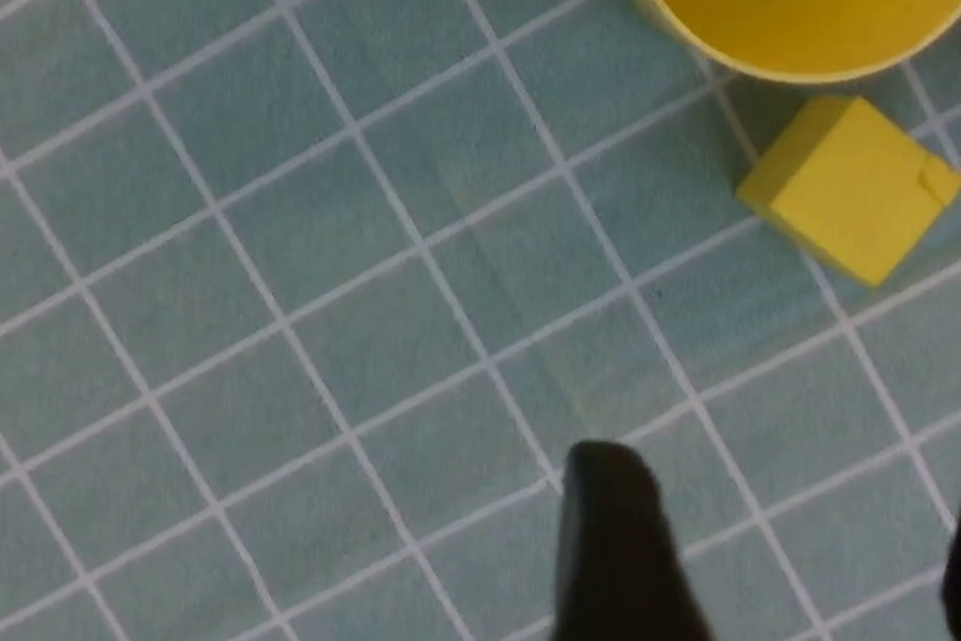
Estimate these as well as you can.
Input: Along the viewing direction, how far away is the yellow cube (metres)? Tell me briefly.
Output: I'd say 0.278 m.
